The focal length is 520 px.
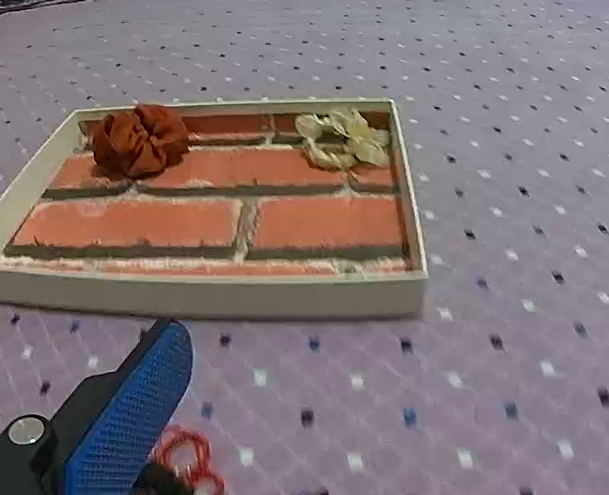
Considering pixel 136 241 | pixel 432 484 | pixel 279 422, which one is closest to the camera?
pixel 432 484

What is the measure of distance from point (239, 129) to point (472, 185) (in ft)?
0.748

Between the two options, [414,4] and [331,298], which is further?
[414,4]

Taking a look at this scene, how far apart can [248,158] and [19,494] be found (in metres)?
0.418

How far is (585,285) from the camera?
1.008 feet

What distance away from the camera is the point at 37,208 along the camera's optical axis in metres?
0.423

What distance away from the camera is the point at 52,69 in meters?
0.707

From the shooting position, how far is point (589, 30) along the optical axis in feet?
2.296

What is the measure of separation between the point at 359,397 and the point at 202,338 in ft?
0.329

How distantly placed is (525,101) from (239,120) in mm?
305

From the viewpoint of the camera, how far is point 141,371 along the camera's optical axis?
9.8 cm

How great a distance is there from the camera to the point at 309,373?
28.5 centimetres

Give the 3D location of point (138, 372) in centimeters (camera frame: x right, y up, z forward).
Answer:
(-3.3, -2.5, 9.7)

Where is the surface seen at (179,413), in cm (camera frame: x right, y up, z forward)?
(-6.9, -8.9, 26.8)

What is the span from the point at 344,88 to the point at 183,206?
249mm

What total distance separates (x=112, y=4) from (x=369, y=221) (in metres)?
0.908

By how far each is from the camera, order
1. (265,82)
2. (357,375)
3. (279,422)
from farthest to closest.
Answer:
(265,82), (357,375), (279,422)

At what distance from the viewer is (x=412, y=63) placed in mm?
607

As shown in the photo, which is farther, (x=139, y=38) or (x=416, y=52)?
(x=139, y=38)

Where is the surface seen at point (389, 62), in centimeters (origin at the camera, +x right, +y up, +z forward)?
(10.2, 22.9, 61.4)

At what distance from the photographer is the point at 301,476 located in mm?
236

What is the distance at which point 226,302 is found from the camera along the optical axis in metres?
0.310

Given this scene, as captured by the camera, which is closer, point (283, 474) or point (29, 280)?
point (283, 474)
